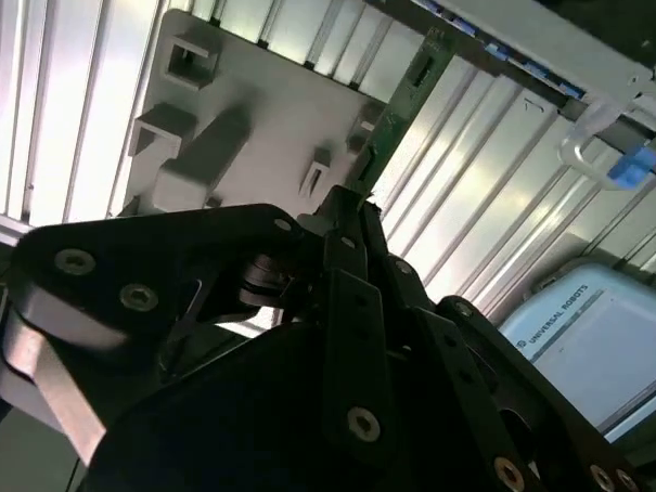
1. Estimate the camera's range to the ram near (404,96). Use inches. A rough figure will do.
6 in from the camera.
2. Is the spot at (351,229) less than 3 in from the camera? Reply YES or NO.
NO
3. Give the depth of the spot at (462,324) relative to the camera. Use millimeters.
Approximately 116 mm.
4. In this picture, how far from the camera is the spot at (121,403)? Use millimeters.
Depth: 63 mm.
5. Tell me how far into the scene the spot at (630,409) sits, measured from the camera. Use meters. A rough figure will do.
The depth is 0.49 m.
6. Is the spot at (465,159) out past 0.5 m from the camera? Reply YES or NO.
NO
